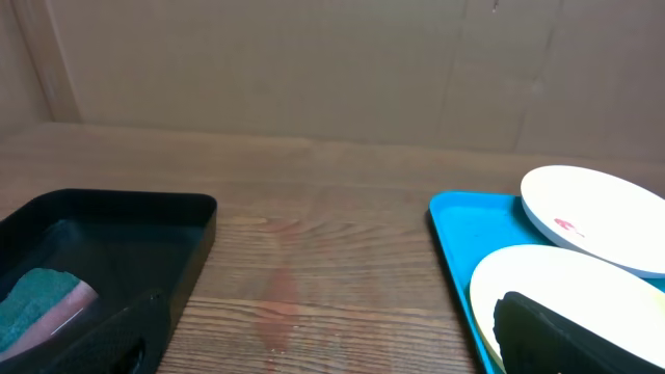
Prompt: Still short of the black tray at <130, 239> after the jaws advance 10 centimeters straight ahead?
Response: Yes

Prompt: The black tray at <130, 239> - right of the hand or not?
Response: No

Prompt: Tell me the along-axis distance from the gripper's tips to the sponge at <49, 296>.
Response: In the gripper's forward direction, the gap from the tips to the sponge at <49, 296> measures 12.1 centimeters.

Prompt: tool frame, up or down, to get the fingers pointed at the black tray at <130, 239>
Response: For pointing at the black tray at <130, 239>, the required vertical shift in the tool frame is down.

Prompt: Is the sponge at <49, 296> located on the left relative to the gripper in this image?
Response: Yes

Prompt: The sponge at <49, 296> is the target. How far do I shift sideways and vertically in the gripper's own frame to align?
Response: The alignment correction needed for the sponge at <49, 296> in the end effector's frame is 21.6 centimeters to the left and 11.4 centimeters down.

